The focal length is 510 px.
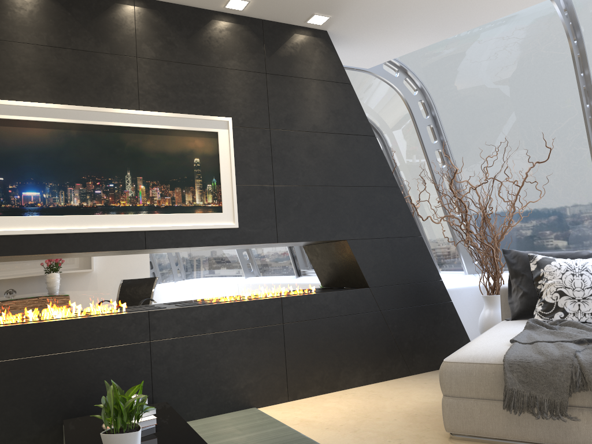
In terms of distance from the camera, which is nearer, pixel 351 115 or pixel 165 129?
pixel 165 129

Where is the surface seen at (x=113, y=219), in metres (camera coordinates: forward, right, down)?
(3.28, -1.17, -0.02)

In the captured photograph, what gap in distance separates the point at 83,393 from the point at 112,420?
1100 millimetres

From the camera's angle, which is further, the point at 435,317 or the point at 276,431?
the point at 435,317

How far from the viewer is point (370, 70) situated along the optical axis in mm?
5583

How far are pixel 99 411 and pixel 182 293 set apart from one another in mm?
1000

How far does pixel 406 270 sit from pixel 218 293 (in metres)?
1.64

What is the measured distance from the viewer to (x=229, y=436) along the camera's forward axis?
9.93ft

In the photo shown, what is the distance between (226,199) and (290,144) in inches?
27.6

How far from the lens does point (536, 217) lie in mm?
5544

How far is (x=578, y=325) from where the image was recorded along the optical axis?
9.86 ft

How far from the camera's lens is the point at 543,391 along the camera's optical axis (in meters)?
2.44

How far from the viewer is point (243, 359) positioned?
3603mm

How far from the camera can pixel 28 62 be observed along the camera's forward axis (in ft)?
10.4

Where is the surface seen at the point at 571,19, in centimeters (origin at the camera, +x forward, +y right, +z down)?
(469, 252, -185)

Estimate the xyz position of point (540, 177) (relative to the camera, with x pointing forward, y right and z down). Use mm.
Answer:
(5407, 2576, -473)

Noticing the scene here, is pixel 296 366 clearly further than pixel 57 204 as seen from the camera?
Yes

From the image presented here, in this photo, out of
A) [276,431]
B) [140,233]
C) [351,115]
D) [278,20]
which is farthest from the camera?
[351,115]

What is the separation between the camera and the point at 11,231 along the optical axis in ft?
9.83

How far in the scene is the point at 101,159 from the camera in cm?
329

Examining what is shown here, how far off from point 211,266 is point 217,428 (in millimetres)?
1221

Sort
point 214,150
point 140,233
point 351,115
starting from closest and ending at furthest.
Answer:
point 140,233 → point 214,150 → point 351,115

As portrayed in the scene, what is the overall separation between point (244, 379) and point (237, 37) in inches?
98.7
